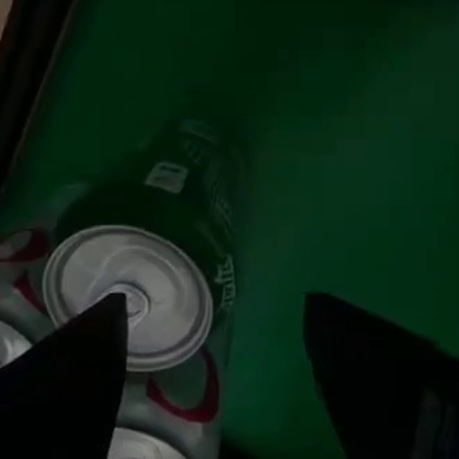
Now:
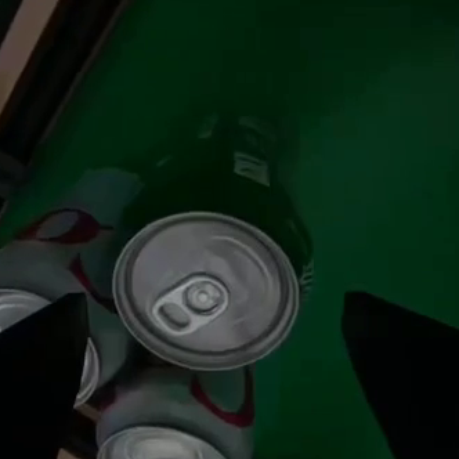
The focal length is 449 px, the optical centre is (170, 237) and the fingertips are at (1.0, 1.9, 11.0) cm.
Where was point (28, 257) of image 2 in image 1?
out of view
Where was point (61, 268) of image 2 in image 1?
[8, 286]
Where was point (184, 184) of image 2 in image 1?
[100, 199]
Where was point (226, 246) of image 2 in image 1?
[138, 255]
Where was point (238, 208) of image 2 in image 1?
[145, 217]
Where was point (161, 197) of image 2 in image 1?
[81, 212]
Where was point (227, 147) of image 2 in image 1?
[155, 156]
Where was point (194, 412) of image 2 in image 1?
[150, 412]
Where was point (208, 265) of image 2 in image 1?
[126, 274]
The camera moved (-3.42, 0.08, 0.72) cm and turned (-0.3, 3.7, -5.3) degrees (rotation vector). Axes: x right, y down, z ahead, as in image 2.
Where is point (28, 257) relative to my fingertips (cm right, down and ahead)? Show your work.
Match in image 1: out of view, so can't triangulate
Estimated depth: about 15.6 cm
Right of the camera = (x - centre x) * depth / focal length = (28 - 170) * 15.6 / 449 = -4.9 cm
Down from the camera = (y - centre y) * depth / focal length = (257 - 237) * 15.6 / 449 = 0.7 cm
Offset = (right, down, depth) - fingertips = (-4.9, 0.7, 15.6) - (1.0, 1.9, 11.0) = (-5.9, -1.2, 4.6) cm
Is that point where the fingertips would close? no
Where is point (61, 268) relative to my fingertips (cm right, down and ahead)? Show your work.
Match in image 1: (8, 286)
Lens distortion: small
Corrected for the turn = (8, 286) rotated by (0.3, -3.7, 5.3) degrees = (-29, 268)
Shift in x = -29 - 61 = -90 px
Pixels from centre = -29 - 170 = -199 px
Depth = (focal length * move right - pixels from centre * move ahead) / shift = (449 * (-3.42) - (-199) * 0.72) / (-90) = (-1535.58 - (-143.28)) / (-90) = -1392.3 / (-90) = 15.5 cm
Right of the camera = (x - centre x) * depth / focal length = (61 - 170) * 15.5 / 449 = -3.8 cm
Down from the camera = (y - centre y) * depth / focal length = (268 - 237) * 15.5 / 449 = 1.1 cm
Offset = (right, down, depth) - fingertips = (-3.8, 1.1, 15.5) - (1.0, 1.9, 11.0) = (-4.8, -0.8, 4.5) cm
Is that point where the fingertips would close? no
